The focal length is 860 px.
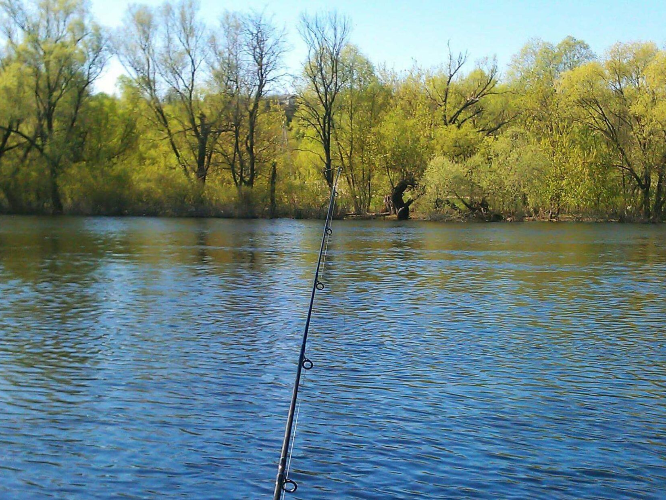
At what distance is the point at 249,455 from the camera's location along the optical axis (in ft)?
29.1

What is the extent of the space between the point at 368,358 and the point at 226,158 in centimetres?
5639

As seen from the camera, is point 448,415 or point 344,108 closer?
point 448,415

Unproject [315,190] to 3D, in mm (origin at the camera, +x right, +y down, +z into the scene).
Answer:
(-1401, -4621, 66673)

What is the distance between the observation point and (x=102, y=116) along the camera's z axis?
6924cm

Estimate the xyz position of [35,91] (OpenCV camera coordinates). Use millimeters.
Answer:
(-22312, -11891, 63728)

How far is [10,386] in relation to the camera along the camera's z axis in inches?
456

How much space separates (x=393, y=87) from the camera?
230 feet

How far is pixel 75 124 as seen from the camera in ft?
220

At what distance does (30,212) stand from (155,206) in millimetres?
9651

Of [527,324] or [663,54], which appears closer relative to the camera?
[527,324]

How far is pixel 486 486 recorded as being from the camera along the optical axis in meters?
8.07

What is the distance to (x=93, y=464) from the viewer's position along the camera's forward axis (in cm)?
858

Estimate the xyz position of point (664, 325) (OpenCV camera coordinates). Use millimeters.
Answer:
(6559, 1492, 17065)

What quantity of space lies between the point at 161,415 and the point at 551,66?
7077 centimetres

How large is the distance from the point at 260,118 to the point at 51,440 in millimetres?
60676

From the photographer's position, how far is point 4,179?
65.0 meters

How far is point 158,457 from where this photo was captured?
28.9 ft

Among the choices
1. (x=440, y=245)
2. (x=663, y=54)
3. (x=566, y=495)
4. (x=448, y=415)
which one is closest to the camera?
(x=566, y=495)

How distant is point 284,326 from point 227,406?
6.01 meters

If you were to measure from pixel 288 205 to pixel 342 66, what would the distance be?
11903mm

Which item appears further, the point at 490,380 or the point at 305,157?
the point at 305,157

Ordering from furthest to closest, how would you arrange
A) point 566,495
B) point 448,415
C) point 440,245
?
1. point 440,245
2. point 448,415
3. point 566,495
